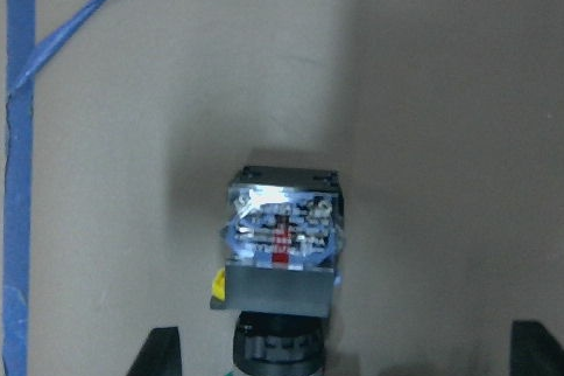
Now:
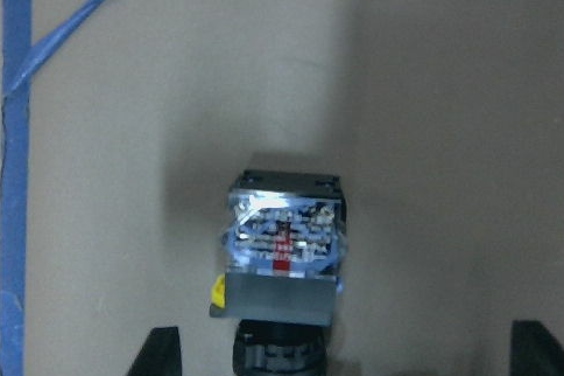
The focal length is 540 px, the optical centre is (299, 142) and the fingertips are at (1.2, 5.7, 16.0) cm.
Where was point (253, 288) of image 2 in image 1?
[253, 280]
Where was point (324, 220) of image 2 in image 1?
[322, 213]
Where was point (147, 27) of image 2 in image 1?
[149, 27]
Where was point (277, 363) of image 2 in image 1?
[277, 354]
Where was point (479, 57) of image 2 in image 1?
[474, 55]
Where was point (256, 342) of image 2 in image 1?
[256, 333]
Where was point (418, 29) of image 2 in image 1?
[414, 28]
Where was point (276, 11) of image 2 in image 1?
[274, 11]
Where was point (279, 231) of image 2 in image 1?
[277, 225]
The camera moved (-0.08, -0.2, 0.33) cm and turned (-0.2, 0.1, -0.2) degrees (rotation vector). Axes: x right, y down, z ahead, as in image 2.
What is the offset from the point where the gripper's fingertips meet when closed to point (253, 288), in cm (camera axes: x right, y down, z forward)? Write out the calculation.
Same point in image 1: (253, 280)
Lens distortion: small
With the camera's turn undone = (253, 280) rotated by (0.2, -0.1, 0.2) degrees = (252, 278)
Disparity in y = 278 − 288 = -10 px
Pixels from centre = 278 − 142 = 136 px
Depth = (focal length × move down − pixels from centre × move ahead) / disparity = (540 × (-0.2) − 136 × 0.33) / (-10) = (-108 − 44.88) / (-10) = -152.88 / (-10) = 15.3 cm
Right of the camera = (x − centre x) × depth / focal length = (253 − 299) × 15.3 / 540 = -1.3 cm
Down from the camera = (y − centre y) × depth / focal length = (288 − 142) × 15.3 / 540 = 4.1 cm
Offset = (right, down, depth) − fingertips = (-1.3, 4.1, 15.3) − (1.2, 5.7, 16.0) = (-2.5, -1.6, -0.7) cm
Is that point where the fingertips would close? maybe
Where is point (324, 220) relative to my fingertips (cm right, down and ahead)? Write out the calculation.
Same point in image 1: (322, 213)
Lens distortion: small
With the camera's turn undone = (322, 213) rotated by (0.2, -0.1, 0.2) degrees = (321, 211)
Disparity in y = 211 − 220 = -9 px, too small to triangulate
Depth ≈ 15.9 cm
Right of the camera = (x − centre x) × depth / focal length = (324 − 299) × 15.9 / 540 = 0.7 cm
Down from the camera = (y − centre y) × depth / focal length = (220 − 142) × 15.9 / 540 = 2.3 cm
Offset = (right, down, depth) − fingertips = (0.7, 2.3, 15.9) − (1.2, 5.7, 16.0) = (-0.5, -3.4, -0.1) cm
Is that point where the fingertips would close? no
